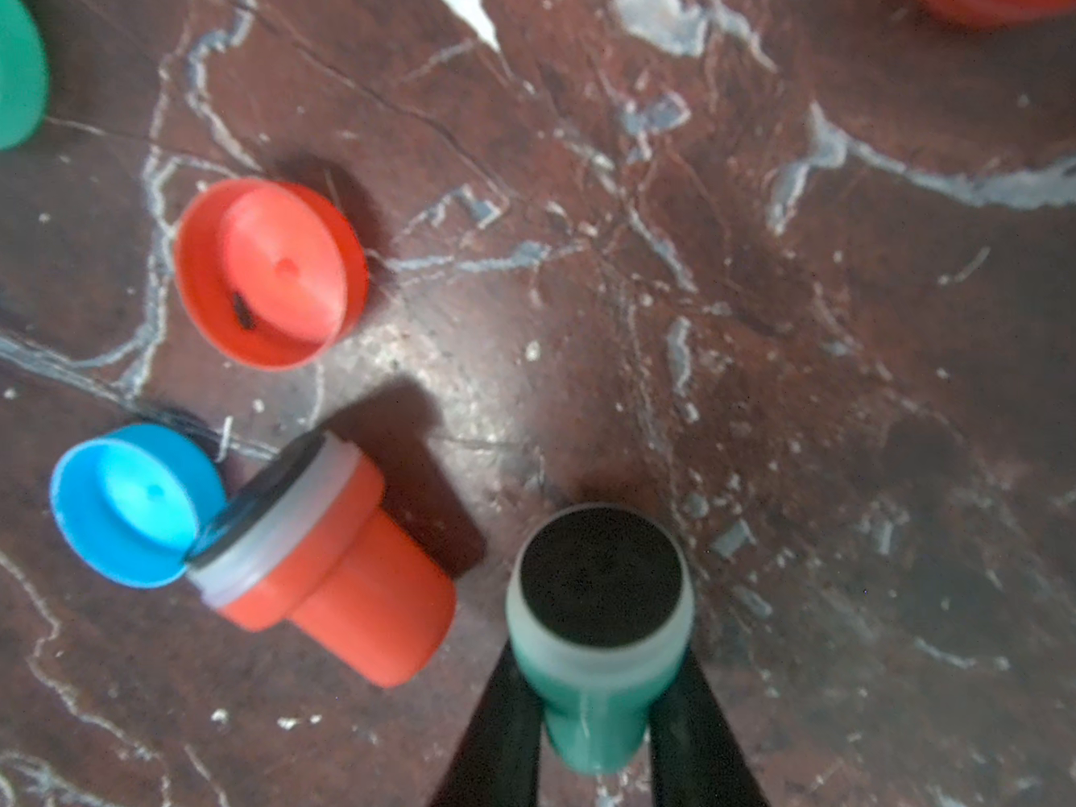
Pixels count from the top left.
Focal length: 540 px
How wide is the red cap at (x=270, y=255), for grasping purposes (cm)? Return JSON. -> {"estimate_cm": 2.8}
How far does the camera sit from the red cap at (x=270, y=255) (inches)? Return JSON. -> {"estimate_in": 3.3}
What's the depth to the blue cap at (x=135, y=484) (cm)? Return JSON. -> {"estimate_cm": 9.9}
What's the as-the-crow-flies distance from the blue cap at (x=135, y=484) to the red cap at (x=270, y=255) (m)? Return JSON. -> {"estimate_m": 0.052}
